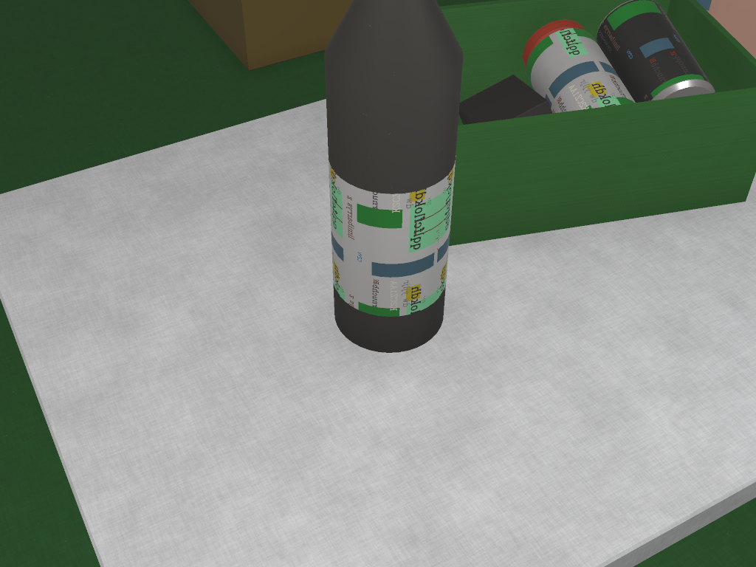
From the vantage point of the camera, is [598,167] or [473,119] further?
[473,119]

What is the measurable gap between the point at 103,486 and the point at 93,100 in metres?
1.655

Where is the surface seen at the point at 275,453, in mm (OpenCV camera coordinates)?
(-72, 119, 648)

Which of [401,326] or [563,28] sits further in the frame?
[563,28]

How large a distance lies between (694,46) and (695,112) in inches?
6.01

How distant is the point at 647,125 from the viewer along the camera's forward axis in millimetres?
766

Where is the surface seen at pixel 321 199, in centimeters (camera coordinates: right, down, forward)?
(-5.2, -7.7, 85.4)

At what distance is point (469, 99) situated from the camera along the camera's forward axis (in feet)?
2.885

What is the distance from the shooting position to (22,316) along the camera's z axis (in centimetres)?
74.4

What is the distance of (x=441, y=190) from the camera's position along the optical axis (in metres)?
0.628

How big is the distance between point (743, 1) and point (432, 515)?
0.611 m

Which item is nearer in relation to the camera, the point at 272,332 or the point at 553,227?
the point at 272,332

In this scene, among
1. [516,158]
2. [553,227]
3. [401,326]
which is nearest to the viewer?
[401,326]

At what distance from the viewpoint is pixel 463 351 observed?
71.8cm

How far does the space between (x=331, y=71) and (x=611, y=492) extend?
1.093 feet

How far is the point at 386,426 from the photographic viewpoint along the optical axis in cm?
66.6

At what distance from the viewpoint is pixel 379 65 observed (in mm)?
554

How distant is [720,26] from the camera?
847 millimetres

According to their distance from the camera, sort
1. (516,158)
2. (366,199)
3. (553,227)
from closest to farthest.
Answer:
(366,199), (516,158), (553,227)

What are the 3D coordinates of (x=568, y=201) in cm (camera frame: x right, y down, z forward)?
(16.5, -7.1, 80.5)

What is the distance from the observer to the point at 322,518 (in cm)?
61.1

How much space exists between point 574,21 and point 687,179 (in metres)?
0.185

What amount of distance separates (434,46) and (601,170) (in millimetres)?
282
